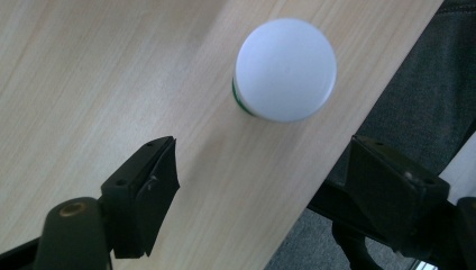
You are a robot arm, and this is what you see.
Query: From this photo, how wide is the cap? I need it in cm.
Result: Maybe 3.8 cm.
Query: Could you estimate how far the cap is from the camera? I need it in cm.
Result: Depth: 8.9 cm.
